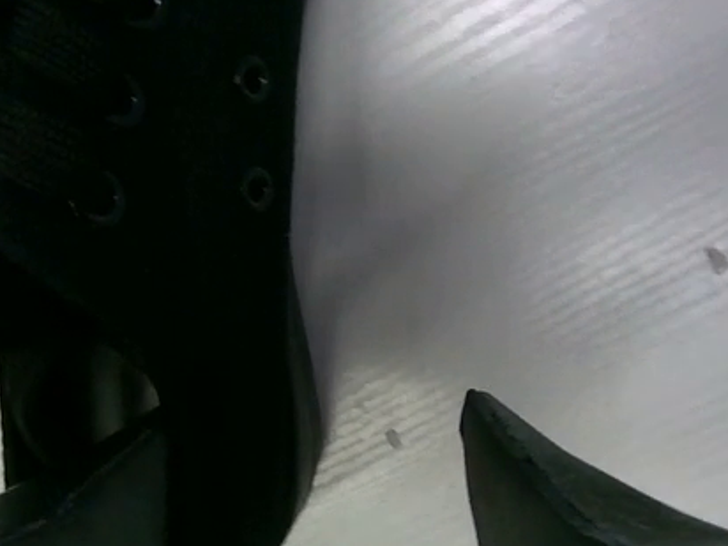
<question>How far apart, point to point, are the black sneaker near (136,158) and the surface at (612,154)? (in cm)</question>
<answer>10.7 centimetres</answer>
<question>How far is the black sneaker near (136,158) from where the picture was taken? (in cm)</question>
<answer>11.6 centimetres</answer>
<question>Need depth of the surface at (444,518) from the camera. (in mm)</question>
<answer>191 millimetres</answer>
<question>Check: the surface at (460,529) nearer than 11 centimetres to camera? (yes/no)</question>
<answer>No</answer>
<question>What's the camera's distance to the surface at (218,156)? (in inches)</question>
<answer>5.0 inches</answer>
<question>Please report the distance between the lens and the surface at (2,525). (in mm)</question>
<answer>77 millimetres</answer>
